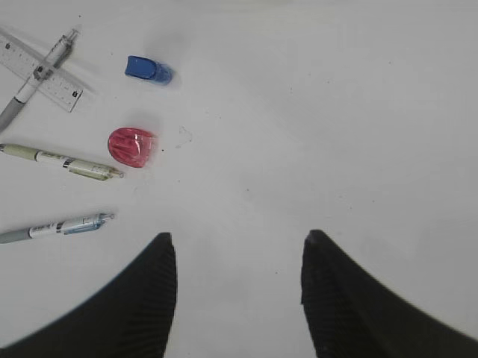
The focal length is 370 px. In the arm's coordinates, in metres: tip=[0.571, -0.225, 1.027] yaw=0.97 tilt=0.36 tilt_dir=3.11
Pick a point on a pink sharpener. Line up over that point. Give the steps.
Pink sharpener: at (131, 145)
Where the gripper would land: (280, 159)
Error right in the image ~ -0.147 m
Error up in the image ~ 0.013 m
Image right, in the arm's axes = (cos(yaw), sin(yaw)) = (cos(0.97), sin(0.97)) = (0.565, 0.825)
Image up, in the arm's axes = (-sin(yaw), cos(yaw)) = (-0.825, 0.565)
Move = error right * image right + error up * image up = -0.147 * (0.565, 0.825) + 0.013 * (-0.825, 0.565) = (-0.094, -0.114) m
Target = tip + move = (0.571, -0.225) + (-0.094, -0.114) = (0.477, -0.339) m
Distance to move = sqrt((-0.094)**2 + (-0.114)**2) = 0.148 m
Lined up before the move (within 0.02 m)? 0.148 >= 0.02, so no
